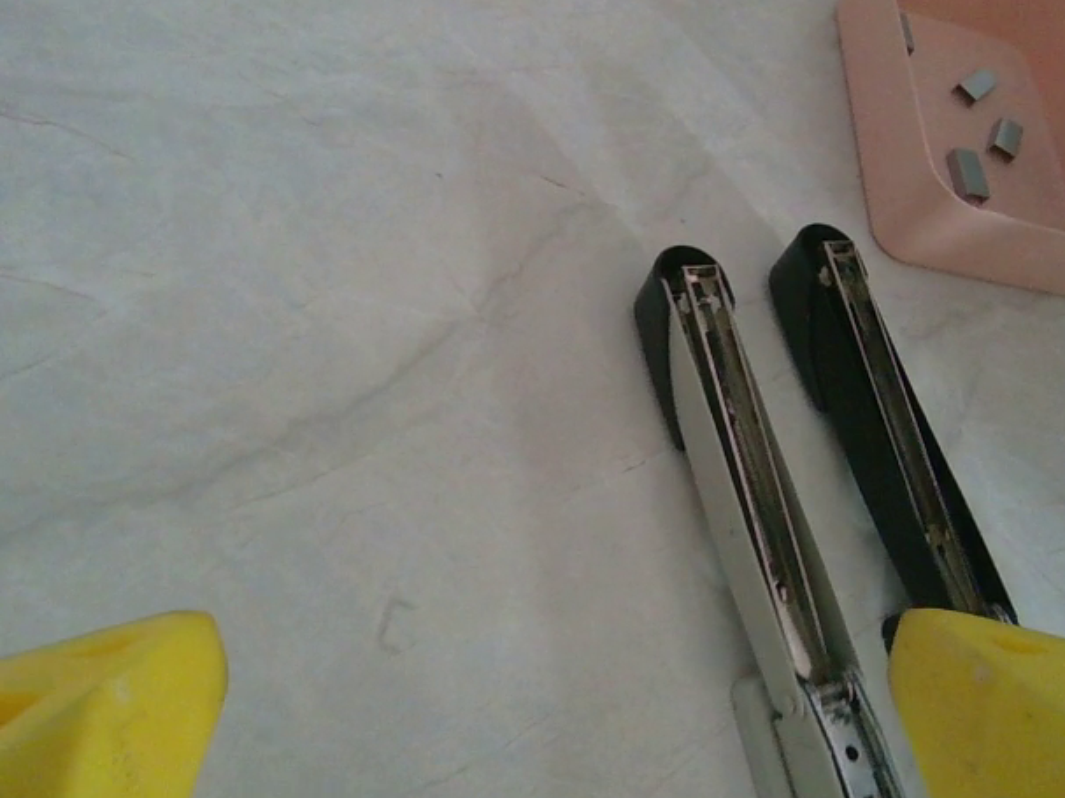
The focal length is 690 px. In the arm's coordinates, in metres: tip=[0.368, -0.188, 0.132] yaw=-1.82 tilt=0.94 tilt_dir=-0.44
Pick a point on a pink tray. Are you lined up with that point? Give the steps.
Pink tray: pixel (1039, 25)
Spot straight below the gripper: (454, 689)
Error right in the image ≈ 0.280 m
Error up in the image ≈ 0.317 m
Image right, in the arm's axes = (cos(yaw), sin(yaw)) = (cos(-1.82), sin(-1.82)) = (-0.247, -0.969)
Image up, in the arm's axes = (-sin(yaw), cos(yaw)) = (0.969, -0.247)
Move = error right × image right + error up × image up = 0.280 × (-0.247, -0.969) + 0.317 × (0.969, -0.247) = (0.238, -0.350) m
Target = tip + move = (0.368, -0.188) + (0.238, -0.350) = (0.606, -0.538) m
Distance to move = √(0.238² + (-0.350)²) = 0.423 m
Lined up (within 0.02 m)? 0.423 ≥ 0.02, so no
